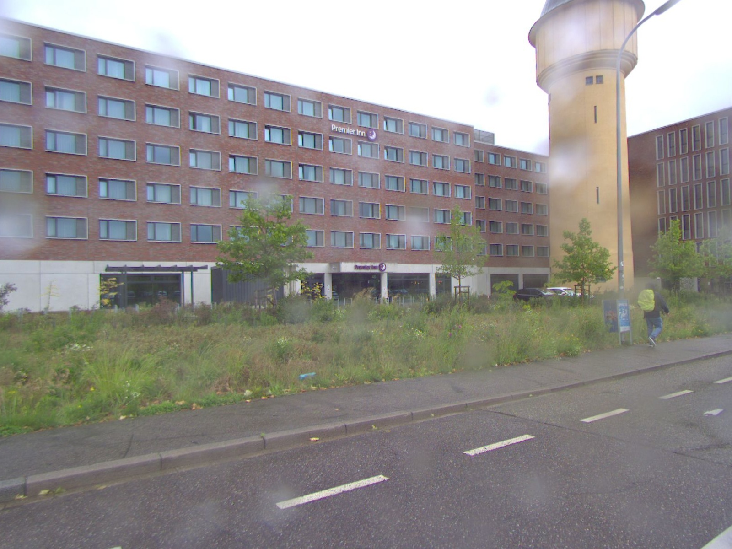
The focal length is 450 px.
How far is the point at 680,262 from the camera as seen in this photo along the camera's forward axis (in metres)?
31.4

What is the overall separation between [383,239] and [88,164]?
87.6 ft

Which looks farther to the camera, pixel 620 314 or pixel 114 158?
pixel 114 158

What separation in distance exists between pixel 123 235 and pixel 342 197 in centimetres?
1979

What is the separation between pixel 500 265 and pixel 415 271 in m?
18.3

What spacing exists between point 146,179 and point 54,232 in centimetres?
740

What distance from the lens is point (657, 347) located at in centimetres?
1138

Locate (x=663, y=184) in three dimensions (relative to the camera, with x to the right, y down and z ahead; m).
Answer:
(37.90, -11.08, 57.60)

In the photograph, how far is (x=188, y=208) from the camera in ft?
122

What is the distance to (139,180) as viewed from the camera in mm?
35384

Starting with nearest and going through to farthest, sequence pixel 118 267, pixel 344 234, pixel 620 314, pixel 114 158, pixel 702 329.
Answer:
pixel 620 314 → pixel 702 329 → pixel 118 267 → pixel 114 158 → pixel 344 234

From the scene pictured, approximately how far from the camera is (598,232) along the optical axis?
166 feet

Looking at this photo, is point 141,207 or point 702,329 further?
point 141,207

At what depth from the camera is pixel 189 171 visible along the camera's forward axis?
123 ft

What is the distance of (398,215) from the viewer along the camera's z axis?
48.5 m

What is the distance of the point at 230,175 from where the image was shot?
39.1 metres

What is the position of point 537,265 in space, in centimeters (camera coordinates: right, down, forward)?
(2523, -131, 6635)

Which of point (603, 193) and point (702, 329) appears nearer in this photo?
point (702, 329)

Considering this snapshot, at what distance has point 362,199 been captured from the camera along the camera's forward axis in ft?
152

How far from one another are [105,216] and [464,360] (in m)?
33.4

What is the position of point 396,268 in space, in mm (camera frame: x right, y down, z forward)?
(3259, -580, 48098)

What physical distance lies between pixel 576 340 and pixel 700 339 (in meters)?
4.28

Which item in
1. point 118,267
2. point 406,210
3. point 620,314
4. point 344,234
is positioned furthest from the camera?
point 406,210
